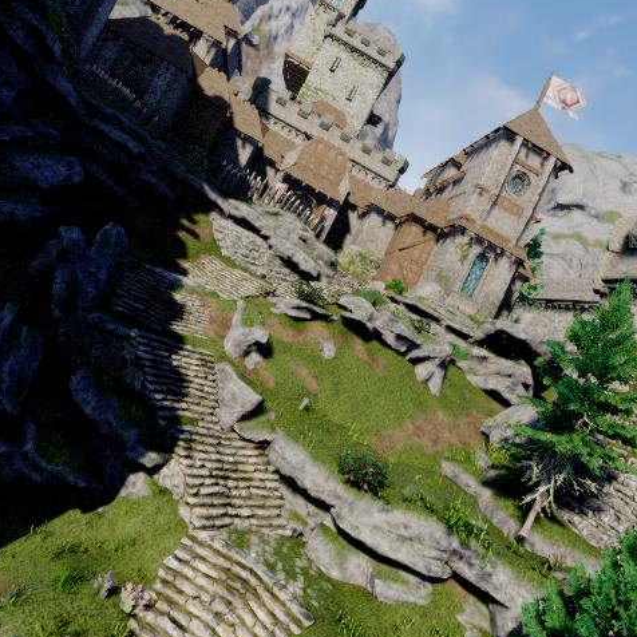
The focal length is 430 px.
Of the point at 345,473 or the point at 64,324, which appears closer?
the point at 345,473

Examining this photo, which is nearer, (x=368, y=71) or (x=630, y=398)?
(x=630, y=398)

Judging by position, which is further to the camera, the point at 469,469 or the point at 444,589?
the point at 469,469

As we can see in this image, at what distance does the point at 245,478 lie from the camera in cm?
1599

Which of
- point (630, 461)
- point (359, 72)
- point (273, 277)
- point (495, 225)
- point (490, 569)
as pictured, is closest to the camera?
point (490, 569)

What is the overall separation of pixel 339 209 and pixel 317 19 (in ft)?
120

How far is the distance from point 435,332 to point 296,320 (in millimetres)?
13214

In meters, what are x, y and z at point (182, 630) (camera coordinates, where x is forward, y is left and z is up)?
(11.10, 3.36, -7.67)

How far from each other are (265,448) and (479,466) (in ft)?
32.1

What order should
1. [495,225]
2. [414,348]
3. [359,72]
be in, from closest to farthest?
[414,348] → [495,225] → [359,72]

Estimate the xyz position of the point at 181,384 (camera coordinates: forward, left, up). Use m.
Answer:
(17.36, 5.51, -2.59)

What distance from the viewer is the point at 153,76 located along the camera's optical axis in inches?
1167

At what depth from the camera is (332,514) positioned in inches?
594

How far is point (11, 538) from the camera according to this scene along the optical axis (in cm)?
1271

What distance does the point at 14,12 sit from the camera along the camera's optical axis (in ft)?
53.1

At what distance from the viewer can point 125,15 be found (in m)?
72.2

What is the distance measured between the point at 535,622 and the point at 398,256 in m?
30.3

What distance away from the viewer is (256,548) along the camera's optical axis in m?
13.7

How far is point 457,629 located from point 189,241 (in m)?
23.2

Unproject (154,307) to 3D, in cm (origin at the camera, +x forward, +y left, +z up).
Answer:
(1990, 764, 60)

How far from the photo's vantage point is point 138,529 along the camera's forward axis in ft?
44.1

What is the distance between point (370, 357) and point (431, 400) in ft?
14.2

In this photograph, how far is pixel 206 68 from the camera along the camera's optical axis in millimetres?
34138
